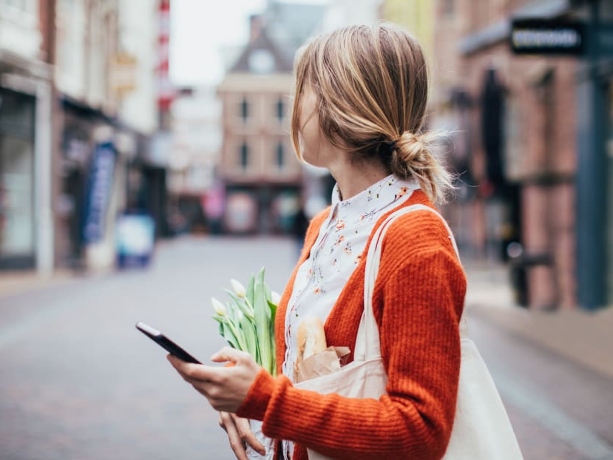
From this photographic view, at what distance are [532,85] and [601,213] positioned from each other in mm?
3270

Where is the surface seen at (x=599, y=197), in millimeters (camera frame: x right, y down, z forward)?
(4097, -460, 10857)

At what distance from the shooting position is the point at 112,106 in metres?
24.3

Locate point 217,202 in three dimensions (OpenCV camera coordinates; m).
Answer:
(-6.33, -1.98, 56.06)

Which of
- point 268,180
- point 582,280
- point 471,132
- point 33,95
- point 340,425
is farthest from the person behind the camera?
point 268,180

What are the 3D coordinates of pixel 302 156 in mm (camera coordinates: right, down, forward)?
(-9, -157, 1671)

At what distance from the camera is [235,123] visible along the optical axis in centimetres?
5514

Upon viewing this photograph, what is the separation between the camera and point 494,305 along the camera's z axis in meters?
11.7

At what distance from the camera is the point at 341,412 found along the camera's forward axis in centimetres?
135

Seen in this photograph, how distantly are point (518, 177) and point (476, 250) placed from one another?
4001 mm

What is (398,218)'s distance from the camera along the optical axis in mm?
1403

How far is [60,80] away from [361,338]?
1876cm

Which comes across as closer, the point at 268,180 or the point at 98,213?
the point at 98,213

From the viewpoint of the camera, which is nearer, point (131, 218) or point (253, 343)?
point (253, 343)

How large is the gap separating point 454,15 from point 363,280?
2528cm

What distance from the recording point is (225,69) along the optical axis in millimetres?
56593

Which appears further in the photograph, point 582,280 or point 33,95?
point 33,95

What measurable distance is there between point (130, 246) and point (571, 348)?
12825 mm

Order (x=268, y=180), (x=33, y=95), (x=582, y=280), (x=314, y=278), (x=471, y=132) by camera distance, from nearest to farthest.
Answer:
(x=314, y=278) → (x=582, y=280) → (x=33, y=95) → (x=471, y=132) → (x=268, y=180)

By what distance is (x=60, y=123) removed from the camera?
18.5 m

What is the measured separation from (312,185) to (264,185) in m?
5.53

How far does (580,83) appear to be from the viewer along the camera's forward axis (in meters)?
11.1

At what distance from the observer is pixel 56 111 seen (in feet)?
59.5
